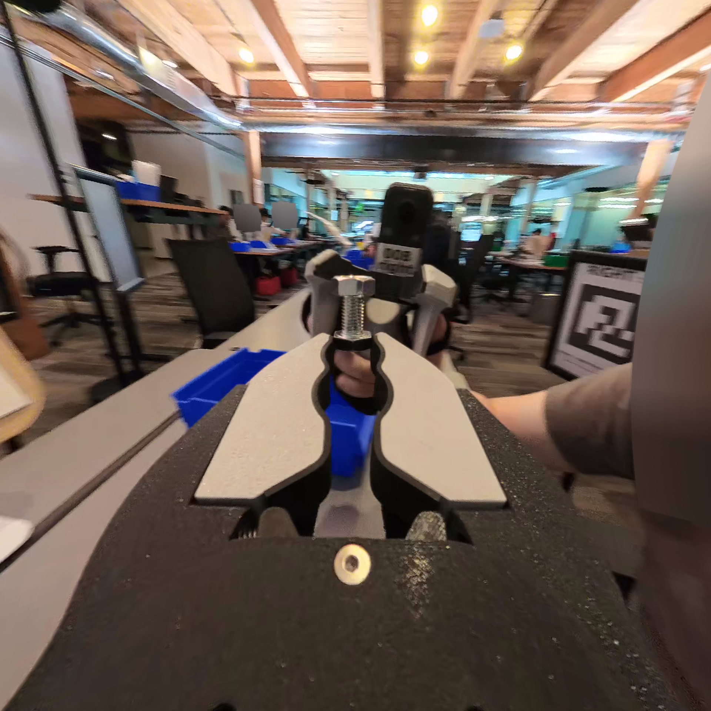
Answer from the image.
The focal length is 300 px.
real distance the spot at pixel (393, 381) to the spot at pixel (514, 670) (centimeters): 6.8
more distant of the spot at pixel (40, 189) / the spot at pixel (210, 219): spot at pixel (40, 189)
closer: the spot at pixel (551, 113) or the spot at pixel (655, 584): spot at pixel (655, 584)
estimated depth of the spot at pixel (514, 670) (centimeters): 3.9
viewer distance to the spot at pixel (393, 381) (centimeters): 9.8
